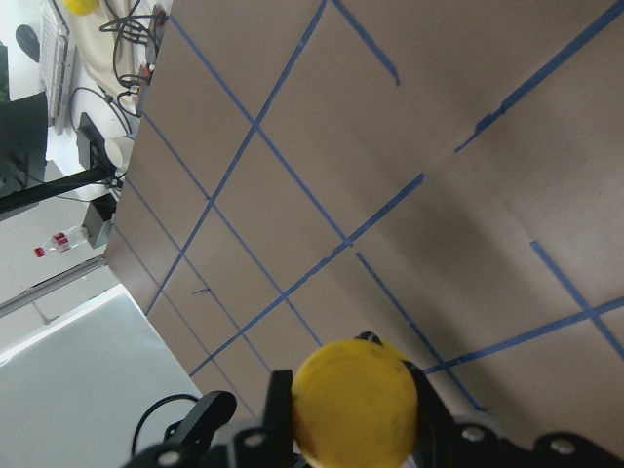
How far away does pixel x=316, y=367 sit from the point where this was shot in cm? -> 13.6 centimetres
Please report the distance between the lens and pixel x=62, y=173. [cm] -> 153.2 centimetres
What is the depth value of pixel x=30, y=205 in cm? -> 123.5 centimetres
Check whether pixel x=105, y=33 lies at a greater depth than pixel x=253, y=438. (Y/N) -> Y
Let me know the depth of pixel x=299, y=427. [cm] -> 13.2 centimetres
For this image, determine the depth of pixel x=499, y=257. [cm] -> 55.3 centimetres
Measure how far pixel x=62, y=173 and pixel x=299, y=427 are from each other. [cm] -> 165.6 centimetres
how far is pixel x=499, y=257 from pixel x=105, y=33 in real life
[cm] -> 97.8 centimetres
